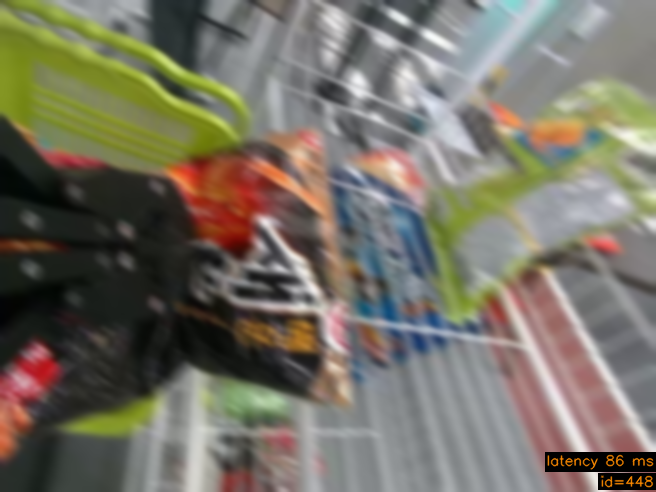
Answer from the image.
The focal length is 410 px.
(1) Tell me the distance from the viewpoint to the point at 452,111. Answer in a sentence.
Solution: The camera sees the point at 452,111 at a depth of 572 mm.
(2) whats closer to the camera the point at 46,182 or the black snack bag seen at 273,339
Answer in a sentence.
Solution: In the depth comparison of the point at 46,182 and the black snack bag seen at 273,339, the closer one is the point at 46,182.
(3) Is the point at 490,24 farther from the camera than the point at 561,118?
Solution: yes
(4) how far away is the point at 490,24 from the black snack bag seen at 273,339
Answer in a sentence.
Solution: The distance separating the black snack bag seen at 273,339 and the point at 490,24 is roughly 2545 mm.
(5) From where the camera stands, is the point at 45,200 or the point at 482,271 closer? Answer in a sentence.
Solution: Of the point at 45,200 and the point at 482,271, the shallower in depth is the point at 45,200.
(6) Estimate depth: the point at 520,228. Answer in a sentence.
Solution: In this image, the depth of the point at 520,228 is roughly 338 mm.
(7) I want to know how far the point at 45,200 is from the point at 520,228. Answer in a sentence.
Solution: distance from the point at 45,200 to the point at 520,228 is roughly 329 mm
